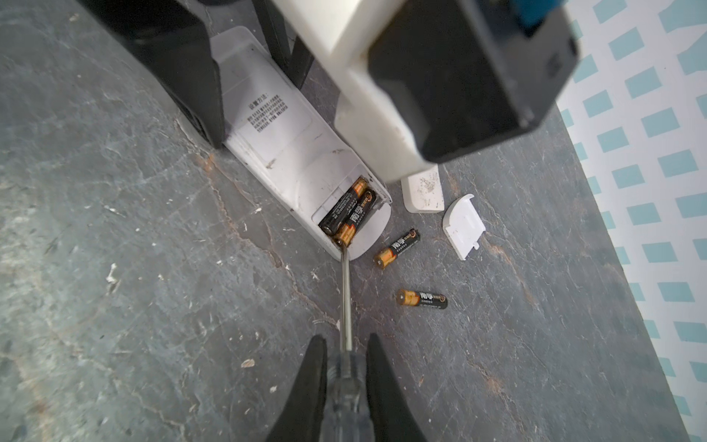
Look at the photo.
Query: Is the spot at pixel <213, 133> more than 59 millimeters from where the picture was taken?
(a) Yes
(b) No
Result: a
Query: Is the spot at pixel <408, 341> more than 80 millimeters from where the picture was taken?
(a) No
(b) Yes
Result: b
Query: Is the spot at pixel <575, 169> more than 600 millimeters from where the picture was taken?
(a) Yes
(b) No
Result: b
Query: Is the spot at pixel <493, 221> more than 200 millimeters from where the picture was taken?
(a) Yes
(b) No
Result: a
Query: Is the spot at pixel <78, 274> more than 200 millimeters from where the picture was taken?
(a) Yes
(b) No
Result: b
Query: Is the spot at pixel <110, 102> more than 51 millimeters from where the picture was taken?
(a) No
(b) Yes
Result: b
